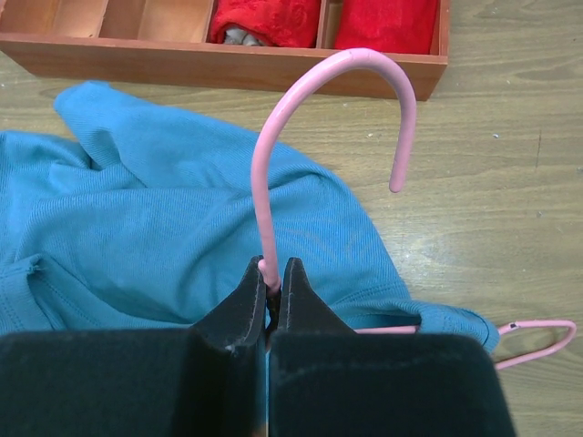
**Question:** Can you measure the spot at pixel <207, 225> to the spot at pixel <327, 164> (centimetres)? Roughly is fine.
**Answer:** 11

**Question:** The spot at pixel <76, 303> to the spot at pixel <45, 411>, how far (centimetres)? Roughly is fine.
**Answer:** 26

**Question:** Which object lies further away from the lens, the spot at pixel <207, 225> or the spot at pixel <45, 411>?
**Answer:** spot at pixel <207, 225>

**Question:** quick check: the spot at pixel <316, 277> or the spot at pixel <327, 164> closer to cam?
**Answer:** spot at pixel <316, 277>

